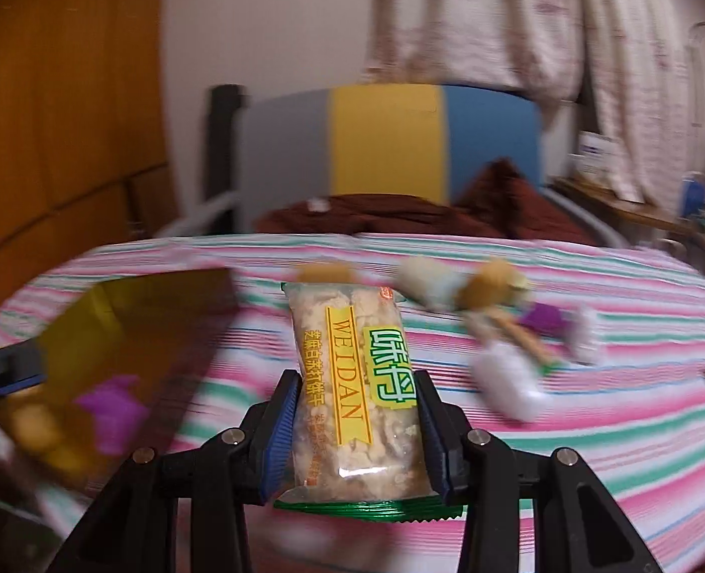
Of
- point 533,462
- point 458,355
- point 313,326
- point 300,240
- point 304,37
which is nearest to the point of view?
point 533,462

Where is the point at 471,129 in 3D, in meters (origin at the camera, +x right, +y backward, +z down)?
(0.397, -0.888, -0.529)

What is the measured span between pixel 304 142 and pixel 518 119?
2.507ft

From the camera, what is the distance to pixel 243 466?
67 millimetres

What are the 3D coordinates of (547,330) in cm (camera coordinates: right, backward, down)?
(18.7, -25.1, 4.1)

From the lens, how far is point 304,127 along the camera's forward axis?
96.8 centimetres

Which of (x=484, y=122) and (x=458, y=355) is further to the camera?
(x=484, y=122)

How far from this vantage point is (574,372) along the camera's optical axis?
8.89 inches

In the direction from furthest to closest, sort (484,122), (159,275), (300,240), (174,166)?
(174,166) > (484,122) > (300,240) > (159,275)

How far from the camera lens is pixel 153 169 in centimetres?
115.2

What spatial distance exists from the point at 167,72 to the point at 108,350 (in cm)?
151.4

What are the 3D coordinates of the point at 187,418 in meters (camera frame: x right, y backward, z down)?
(-0.128, -0.199, 0.102)

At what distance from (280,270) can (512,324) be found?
0.307m

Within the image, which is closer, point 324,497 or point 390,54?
point 324,497

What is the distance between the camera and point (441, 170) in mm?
941

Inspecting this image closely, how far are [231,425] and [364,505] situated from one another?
0.504 ft

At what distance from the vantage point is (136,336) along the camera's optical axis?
0.312 m

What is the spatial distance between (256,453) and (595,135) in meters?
1.421

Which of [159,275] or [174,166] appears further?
[174,166]

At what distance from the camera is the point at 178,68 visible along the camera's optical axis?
1.049 m

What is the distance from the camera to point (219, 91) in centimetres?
101.6

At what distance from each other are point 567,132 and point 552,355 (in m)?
1.385

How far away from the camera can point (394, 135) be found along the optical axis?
0.930 meters
